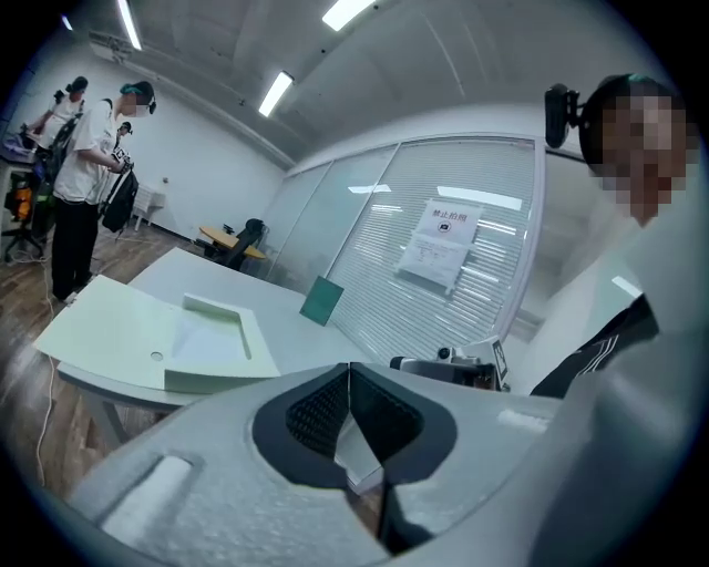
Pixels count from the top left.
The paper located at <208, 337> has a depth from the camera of 0.380 m.
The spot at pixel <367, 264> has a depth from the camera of 1.120 m.
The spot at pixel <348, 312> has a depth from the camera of 1.087 m.
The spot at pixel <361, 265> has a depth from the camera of 1.150 m.
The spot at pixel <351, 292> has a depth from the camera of 1.124 m.
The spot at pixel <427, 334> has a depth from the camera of 0.748 m.
